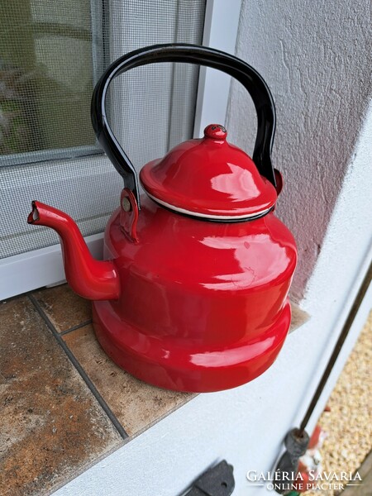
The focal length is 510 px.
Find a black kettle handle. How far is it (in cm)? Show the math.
Location: (190, 58)
Endpoints: (93, 102), (273, 101)
Size in the image = sqrt((273 - 93)^2 + (102 - 101)^2) = 180 px
Actual size: about 15.5 cm
Distance = focal length * actual size / size in the image = 510 * 15.5 / 180 = 43.9 cm
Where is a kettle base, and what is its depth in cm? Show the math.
Location: (187, 360)
Endpoints: (101, 345), (273, 361)
Size in the image = sqrt((273 - 101)^2 + (361 - 345)^2) = 173 px
Actual size: about 15.3 cm
Distance = focal length * actual size / size in the image = 510 * 15.3 / 173 = 45.1 cm
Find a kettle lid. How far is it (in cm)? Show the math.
Location: (209, 180)
Endpoints: (143, 167), (275, 192)
Size in the image = sqrt((275 - 143)^2 + (192 - 167)^2) = 134 px
Actual size: about 11.0 cm
Distance = focal length * actual size / size in the image = 510 * 11.0 / 134 = 41.9 cm
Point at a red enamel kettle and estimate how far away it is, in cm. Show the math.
Location: (189, 248)
Endpoints: (187, 45), (187, 389)
Size in the image = 389 - 45 = 344 px
Actual size: about 28.9 cm
Distance = focal length * actual size / size in the image = 510 * 28.9 / 344 = 42.8 cm
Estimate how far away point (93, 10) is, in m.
0.48
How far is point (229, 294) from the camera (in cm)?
41.0
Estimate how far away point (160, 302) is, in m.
0.42
